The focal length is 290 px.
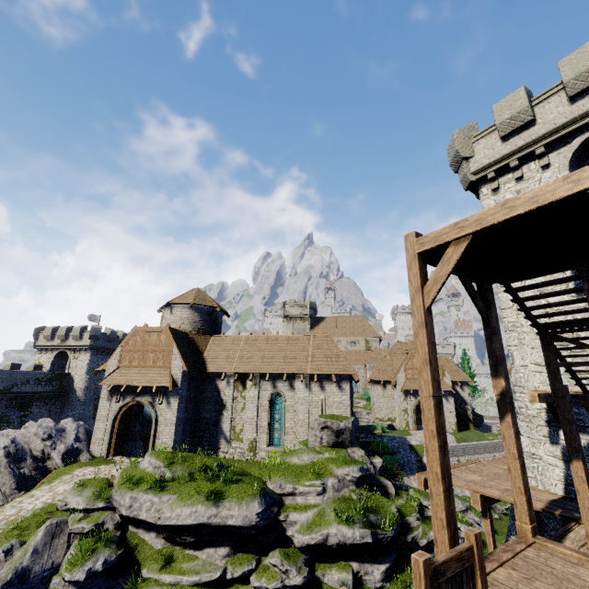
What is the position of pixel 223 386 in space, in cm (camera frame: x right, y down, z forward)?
(-562, 729, 2320)

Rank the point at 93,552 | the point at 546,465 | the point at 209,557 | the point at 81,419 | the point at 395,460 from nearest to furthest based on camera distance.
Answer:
the point at 546,465 → the point at 93,552 → the point at 209,557 → the point at 395,460 → the point at 81,419

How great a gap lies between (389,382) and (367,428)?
834 centimetres

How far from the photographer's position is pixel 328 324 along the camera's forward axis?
67375mm

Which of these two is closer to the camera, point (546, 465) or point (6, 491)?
point (546, 465)

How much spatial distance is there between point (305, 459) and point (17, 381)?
39.8 meters

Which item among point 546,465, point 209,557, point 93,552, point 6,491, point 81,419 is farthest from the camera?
point 81,419

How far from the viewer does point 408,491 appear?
19156mm

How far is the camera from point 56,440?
19766mm

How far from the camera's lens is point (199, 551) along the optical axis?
13078 millimetres

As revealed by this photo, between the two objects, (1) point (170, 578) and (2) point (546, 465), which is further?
(1) point (170, 578)

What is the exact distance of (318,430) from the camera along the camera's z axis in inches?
701

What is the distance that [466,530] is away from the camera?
11.5ft

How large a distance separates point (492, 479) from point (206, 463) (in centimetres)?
1297

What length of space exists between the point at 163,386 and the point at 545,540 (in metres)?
21.1

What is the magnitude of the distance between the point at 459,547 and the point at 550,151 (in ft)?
54.0

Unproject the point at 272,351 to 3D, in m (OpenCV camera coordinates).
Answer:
(-1.77, 4.63, 24.11)

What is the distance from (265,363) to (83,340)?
3571cm

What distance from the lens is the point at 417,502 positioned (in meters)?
17.7

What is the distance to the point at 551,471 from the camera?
10.6 meters

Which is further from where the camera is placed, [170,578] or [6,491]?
[6,491]

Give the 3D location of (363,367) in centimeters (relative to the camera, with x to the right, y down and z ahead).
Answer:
(1346, 1418, 5706)

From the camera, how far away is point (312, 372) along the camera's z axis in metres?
21.9
